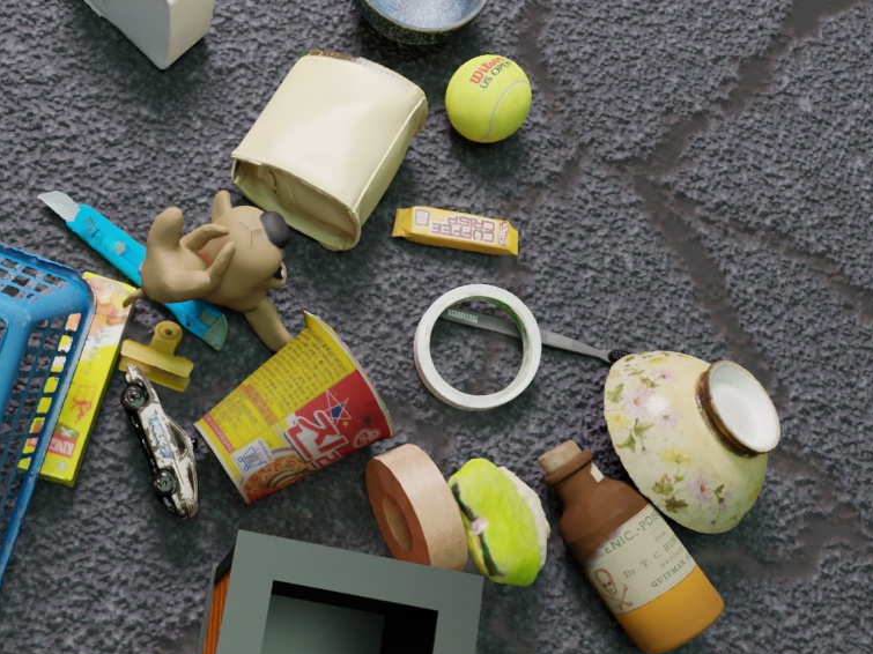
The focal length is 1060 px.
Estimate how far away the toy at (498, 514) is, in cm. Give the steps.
Edges: (484, 458), (524, 586)
True span ≈ 9.3 cm
Span in the image = sqrt((524 - 484)^2 + (586 - 458)^2) = 134 px
Depth = focal length * true span / span in the image = 1060 * 9.3 / 134 = 73.6 cm
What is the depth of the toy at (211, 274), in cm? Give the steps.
Edges: (146, 239), (285, 284)
True span ≈ 10.1 cm
Span in the image = sqrt((285 - 146)^2 + (284 - 239)^2) = 146 px
Depth = focal length * true span / span in the image = 1060 * 10.1 / 146 = 73.3 cm
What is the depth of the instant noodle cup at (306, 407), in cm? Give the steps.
Edges: (219, 463), (360, 365)
True span ≈ 11.8 cm
Span in the image = sqrt((360 - 219)^2 + (463 - 365)^2) = 172 px
Depth = focal length * true span / span in the image = 1060 * 11.8 / 172 = 72.7 cm
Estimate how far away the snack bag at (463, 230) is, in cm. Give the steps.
Edges: (394, 219), (518, 241)
True span ≈ 9.7 cm
Span in the image = sqrt((518 - 394)^2 + (241 - 219)^2) = 126 px
Depth = focal length * true span / span in the image = 1060 * 9.7 / 126 = 81.6 cm
